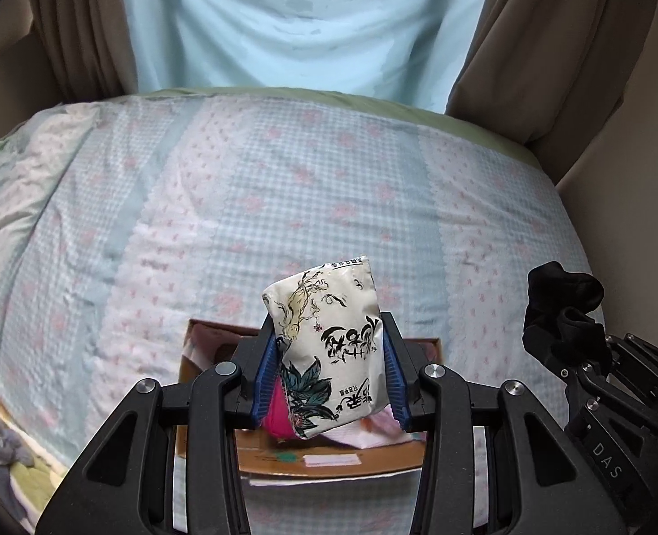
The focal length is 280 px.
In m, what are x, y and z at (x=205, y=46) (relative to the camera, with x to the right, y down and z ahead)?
(-0.449, -0.776, 0.677)

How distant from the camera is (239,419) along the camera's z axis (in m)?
0.068

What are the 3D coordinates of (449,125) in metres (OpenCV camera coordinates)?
(0.359, -0.417, 0.685)

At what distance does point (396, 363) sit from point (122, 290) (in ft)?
1.566

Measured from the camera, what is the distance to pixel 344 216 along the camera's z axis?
0.498m

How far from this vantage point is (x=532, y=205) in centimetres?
59.0

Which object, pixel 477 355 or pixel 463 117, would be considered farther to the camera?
pixel 463 117

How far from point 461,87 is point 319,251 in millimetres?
702

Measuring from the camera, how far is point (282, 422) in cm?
28.8

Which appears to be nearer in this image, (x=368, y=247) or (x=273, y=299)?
(x=273, y=299)

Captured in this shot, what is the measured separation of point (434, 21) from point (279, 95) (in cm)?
58.5

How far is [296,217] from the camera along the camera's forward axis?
483mm

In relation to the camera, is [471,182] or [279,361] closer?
[279,361]

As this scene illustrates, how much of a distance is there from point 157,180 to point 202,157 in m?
0.110

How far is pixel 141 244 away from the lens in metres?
0.419

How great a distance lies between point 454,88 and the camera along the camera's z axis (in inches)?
26.79

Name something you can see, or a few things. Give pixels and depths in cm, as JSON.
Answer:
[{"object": "white tissue pack", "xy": [328, 346], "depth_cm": 9.2}, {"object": "sock", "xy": [562, 310], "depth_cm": 10.6}, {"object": "light blue checked sheet", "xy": [286, 197], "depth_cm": 50.0}, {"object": "open cardboard box", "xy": [331, 460], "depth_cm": 27.0}]

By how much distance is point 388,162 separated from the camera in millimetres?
572
